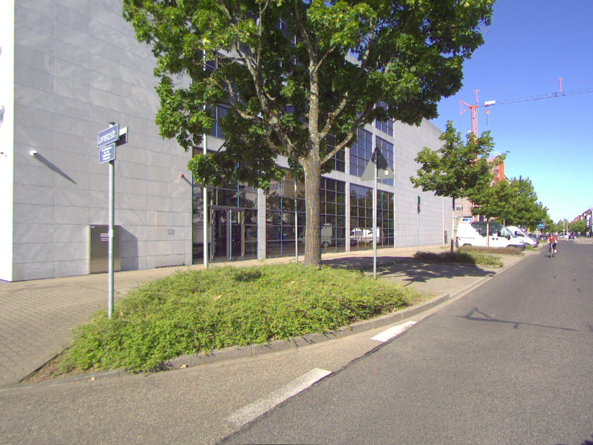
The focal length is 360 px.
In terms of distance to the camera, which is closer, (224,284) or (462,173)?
(224,284)

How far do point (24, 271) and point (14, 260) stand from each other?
1.45 ft

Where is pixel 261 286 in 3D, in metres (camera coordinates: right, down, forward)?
(-0.66, 1.14, 6.72)

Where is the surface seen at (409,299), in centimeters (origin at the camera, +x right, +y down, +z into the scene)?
(246, 160, 808)

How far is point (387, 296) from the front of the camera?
744 centimetres

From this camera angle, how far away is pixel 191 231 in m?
16.6

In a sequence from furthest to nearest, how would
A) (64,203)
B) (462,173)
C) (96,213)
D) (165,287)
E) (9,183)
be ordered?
(462,173), (96,213), (64,203), (9,183), (165,287)

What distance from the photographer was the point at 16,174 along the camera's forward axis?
10907 millimetres

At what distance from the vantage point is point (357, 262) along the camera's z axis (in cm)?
1728

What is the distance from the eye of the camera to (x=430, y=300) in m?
8.06

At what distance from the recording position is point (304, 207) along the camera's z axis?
8681 millimetres

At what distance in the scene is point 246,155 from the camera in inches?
440

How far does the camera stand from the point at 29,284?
9410 mm

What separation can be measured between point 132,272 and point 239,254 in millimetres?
7268

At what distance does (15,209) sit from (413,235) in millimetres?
38777

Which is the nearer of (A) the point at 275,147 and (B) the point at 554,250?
(A) the point at 275,147

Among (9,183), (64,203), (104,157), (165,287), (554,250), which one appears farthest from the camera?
(554,250)

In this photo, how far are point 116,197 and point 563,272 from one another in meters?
17.5

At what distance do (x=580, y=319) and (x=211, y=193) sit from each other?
24866mm

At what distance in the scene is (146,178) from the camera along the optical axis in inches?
574

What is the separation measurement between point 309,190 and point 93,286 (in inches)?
224

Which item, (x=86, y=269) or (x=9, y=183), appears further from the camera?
(x=86, y=269)

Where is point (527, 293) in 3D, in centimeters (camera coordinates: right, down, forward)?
(579, 172, 944)
